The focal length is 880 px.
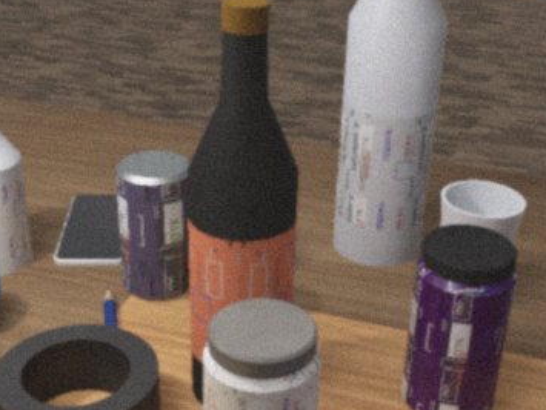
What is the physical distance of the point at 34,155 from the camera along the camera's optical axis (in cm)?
106.6

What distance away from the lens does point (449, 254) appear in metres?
0.60

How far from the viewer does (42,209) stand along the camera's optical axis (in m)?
0.94

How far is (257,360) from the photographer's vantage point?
48.3 centimetres

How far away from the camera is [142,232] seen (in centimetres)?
75.6

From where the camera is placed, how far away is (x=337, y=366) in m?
0.71

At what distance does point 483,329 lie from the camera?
0.61 meters

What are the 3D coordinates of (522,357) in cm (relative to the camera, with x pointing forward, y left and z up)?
(73.1, -20.8, -12.7)

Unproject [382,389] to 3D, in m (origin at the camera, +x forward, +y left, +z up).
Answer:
(0.689, -0.086, -0.145)

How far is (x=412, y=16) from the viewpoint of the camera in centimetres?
75.3

